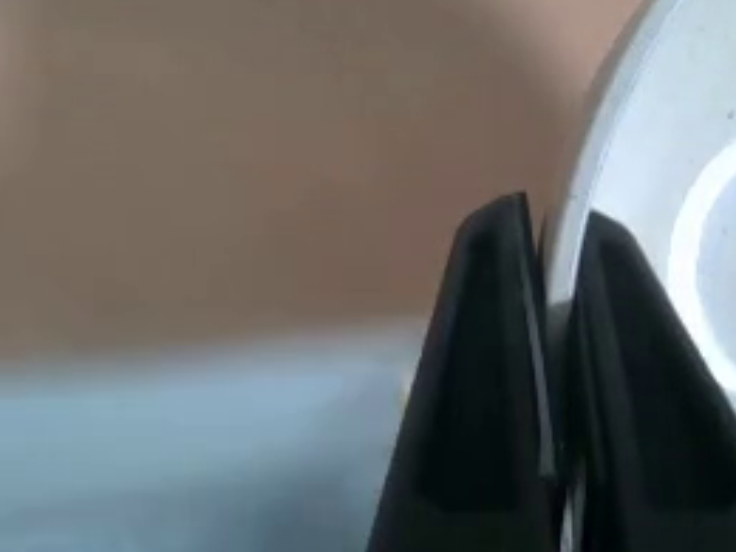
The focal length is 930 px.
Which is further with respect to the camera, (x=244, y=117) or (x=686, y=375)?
(x=244, y=117)

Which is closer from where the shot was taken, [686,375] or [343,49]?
[686,375]

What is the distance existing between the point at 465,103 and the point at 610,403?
14.0 cm

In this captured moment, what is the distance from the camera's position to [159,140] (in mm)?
184

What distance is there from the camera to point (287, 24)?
0.206m

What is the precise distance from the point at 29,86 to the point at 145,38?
25 millimetres

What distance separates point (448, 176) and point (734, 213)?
2.82 inches

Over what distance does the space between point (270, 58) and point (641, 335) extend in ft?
0.429

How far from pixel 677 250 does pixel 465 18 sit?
10.1cm

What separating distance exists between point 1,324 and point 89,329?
14 millimetres

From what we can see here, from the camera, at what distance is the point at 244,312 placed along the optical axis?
0.176 meters

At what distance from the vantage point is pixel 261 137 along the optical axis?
0.192 meters

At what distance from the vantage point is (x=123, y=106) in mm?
184

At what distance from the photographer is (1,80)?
0.177 metres

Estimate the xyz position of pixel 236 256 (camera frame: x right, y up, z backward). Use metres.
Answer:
(-0.024, 0.004, -0.180)

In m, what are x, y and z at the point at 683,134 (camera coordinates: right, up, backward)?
(0.049, 0.022, -0.138)

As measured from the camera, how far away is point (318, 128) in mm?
198

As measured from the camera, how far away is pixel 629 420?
8.4 cm

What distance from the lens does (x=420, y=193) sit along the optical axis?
0.201 meters

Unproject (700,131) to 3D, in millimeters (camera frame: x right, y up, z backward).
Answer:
(53, 23, -141)
